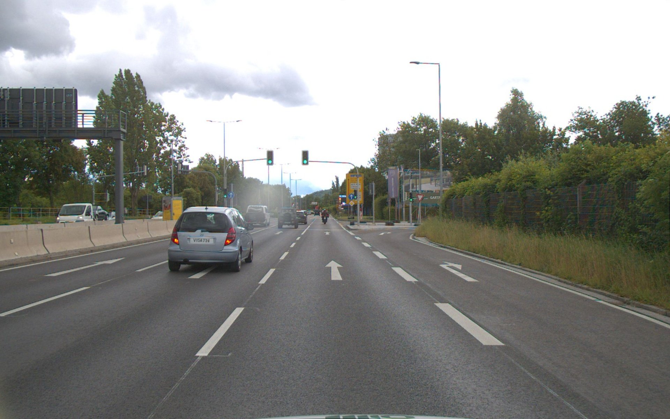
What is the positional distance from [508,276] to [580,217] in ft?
18.2

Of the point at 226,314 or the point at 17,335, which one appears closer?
the point at 17,335

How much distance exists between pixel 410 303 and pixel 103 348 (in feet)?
16.4

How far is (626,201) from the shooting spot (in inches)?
598

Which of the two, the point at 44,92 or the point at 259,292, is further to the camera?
the point at 44,92

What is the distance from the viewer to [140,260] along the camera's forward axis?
56.5 feet

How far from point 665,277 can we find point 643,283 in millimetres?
461

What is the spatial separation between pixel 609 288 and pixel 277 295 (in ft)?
22.6

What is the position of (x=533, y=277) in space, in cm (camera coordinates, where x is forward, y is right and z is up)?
(1355, 463, -164)

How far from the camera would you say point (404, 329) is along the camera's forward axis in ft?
24.7

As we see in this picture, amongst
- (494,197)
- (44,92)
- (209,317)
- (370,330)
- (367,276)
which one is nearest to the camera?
(370,330)

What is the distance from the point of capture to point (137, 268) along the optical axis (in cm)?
1473

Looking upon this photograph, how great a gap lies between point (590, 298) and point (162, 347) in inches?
304

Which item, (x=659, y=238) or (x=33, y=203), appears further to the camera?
(x=33, y=203)

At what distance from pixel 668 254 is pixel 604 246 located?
4843 millimetres

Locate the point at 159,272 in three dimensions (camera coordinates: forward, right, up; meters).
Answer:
(14.02, -4.51, -1.56)

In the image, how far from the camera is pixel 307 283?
12.0m

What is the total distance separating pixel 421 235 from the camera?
3270cm

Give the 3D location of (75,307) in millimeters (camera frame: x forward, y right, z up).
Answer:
(8752, -4123, -1500)

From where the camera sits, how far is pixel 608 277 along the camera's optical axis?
11.9 meters

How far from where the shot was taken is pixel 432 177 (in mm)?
78484

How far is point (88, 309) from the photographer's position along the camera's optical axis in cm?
859

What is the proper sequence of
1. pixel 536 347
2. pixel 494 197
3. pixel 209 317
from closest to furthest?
pixel 536 347
pixel 209 317
pixel 494 197
